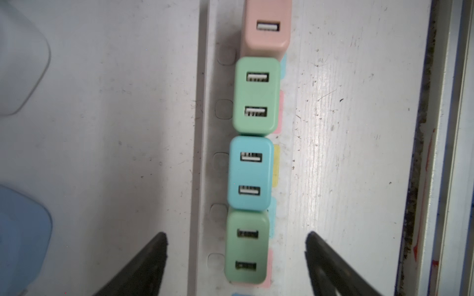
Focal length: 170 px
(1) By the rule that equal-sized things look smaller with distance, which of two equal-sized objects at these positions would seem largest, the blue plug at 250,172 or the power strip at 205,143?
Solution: the blue plug
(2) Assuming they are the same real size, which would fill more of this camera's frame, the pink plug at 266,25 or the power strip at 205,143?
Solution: the pink plug
